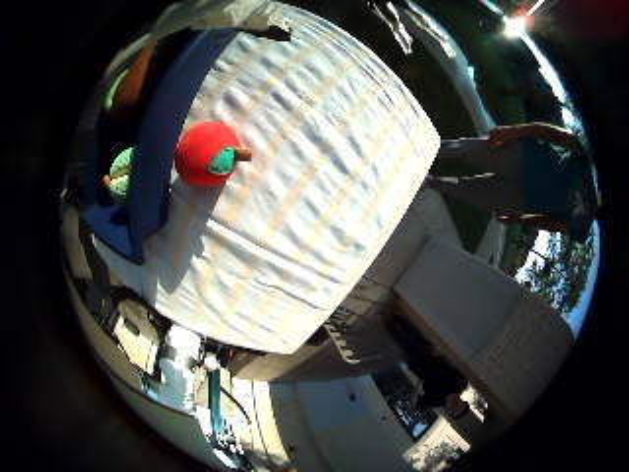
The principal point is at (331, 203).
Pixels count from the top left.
(1) Give me the depth of the surface at (280, 207).
Solution: 21.7 centimeters
(2) Which is the closer of the two, the surface at (372, 203) or the surface at (246, 144)?
Solution: The surface at (246, 144)
(3) Is the surface at (227, 99) further away from the camera than the surface at (368, 211)?
Solution: No
